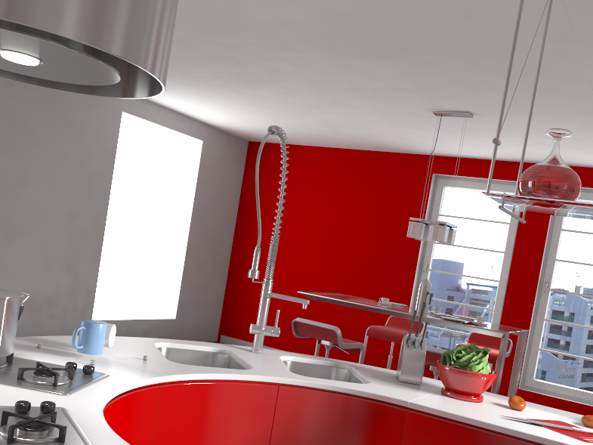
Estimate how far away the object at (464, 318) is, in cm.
546.5
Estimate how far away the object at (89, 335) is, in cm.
212.5
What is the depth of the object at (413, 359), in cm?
272.1
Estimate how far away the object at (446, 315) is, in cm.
524.3
